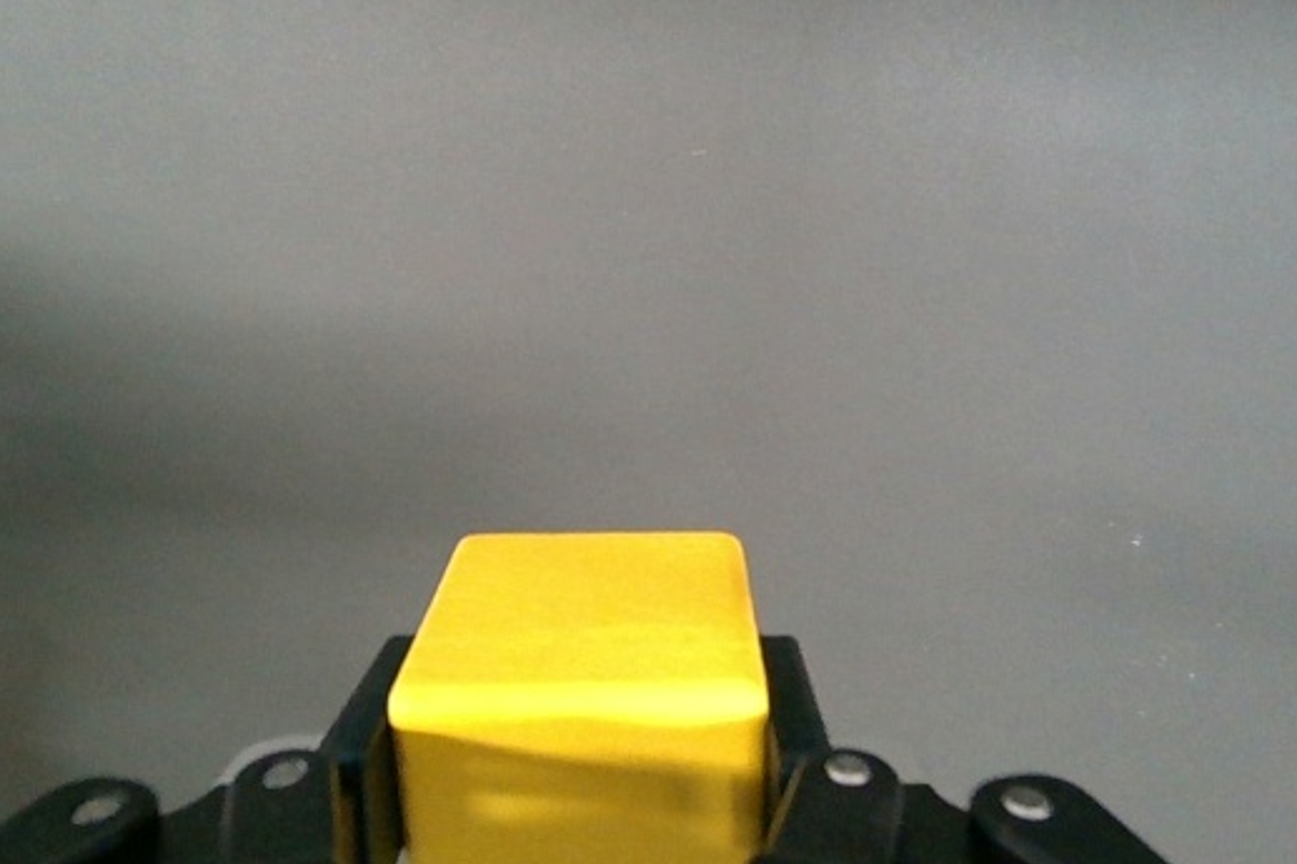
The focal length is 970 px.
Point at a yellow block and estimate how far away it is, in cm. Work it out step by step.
Position in the image: (582, 689)
Endpoints: (397, 744), (765, 741)
Size in pixels = sqrt((765 - 397)**2 + (744 - 741)**2) = 368 px
Real size ~ 4.6 cm
Depth = focal length * real size / size in pixels = 970 * 4.6 / 368 = 12.1 cm
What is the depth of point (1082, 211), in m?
0.478
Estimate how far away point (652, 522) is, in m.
0.533
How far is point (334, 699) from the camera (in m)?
0.575
